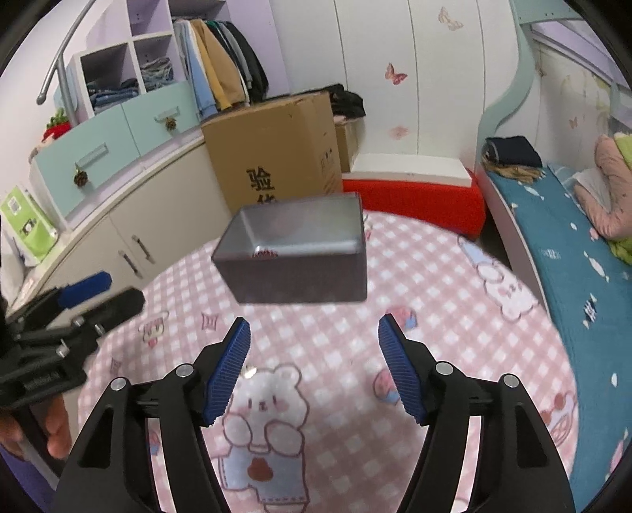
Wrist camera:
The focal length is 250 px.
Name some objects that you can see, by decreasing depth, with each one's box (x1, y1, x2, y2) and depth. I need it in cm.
1. cardboard box: [336, 120, 360, 173]; 111.2 cm
2. red cushion: [343, 176, 485, 240]; 108.2 cm
3. folded dark clothing: [304, 84, 366, 119]; 102.6 cm
4. tan jacket: [191, 19, 245, 110]; 82.4 cm
5. cardboard box: [202, 93, 342, 215]; 77.5 cm
6. gray storage box: [212, 194, 367, 304]; 31.0 cm

